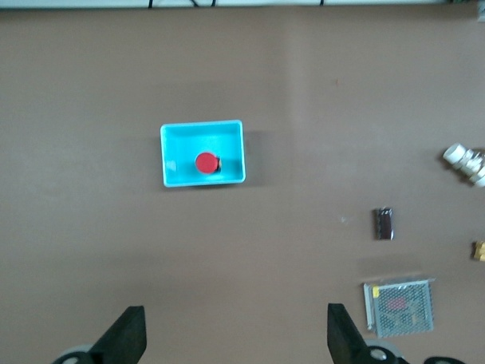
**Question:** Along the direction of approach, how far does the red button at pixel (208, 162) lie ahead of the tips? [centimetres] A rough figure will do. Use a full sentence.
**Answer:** The along-axis distance from the fingertips to the red button at pixel (208, 162) works out to 38 cm.

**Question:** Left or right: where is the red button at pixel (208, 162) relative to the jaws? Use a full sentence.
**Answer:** In the photo, the red button at pixel (208, 162) is found to the left of the gripper.

